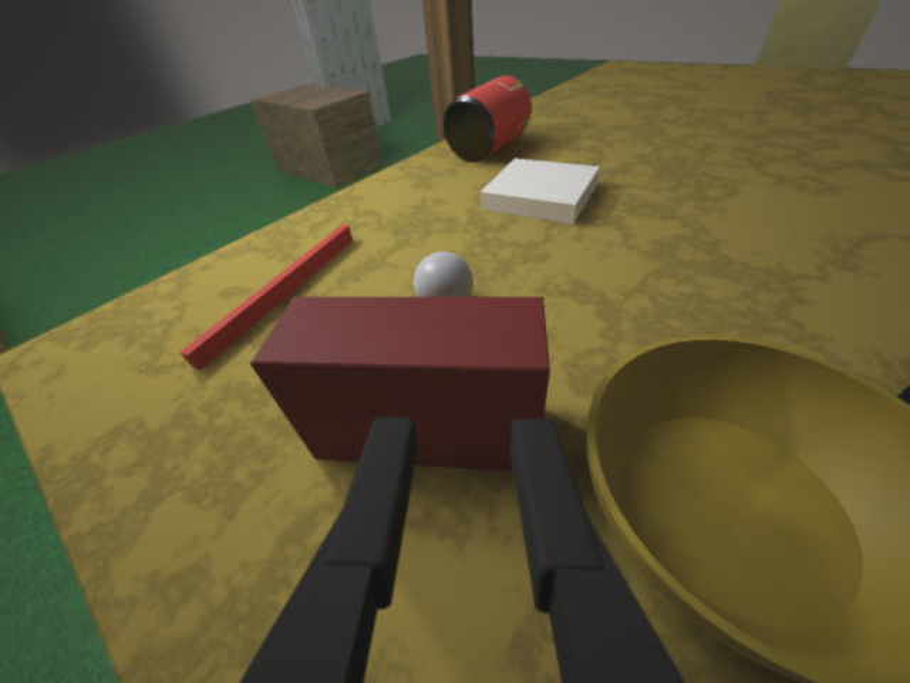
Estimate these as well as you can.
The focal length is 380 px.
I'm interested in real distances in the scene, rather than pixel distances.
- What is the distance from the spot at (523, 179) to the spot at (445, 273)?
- 19.9cm.
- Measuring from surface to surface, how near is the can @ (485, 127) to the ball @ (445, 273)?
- 25.2cm.
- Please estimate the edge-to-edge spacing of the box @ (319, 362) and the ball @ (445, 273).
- 6.6cm.
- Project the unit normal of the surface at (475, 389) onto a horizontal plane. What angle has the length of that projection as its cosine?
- 0°.
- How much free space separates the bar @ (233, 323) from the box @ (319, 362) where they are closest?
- 10.7cm.
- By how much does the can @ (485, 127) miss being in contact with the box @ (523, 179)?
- 4.3cm.
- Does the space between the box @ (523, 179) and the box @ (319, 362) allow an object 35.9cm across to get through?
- No.
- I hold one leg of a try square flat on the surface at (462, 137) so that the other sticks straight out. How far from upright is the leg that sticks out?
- 90°.
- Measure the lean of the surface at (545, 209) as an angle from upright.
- 0°.
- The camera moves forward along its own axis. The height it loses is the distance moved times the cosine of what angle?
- 46°.
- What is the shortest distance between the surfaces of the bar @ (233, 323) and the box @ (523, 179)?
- 13.3cm.
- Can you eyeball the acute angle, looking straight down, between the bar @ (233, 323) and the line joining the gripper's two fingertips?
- 66°.
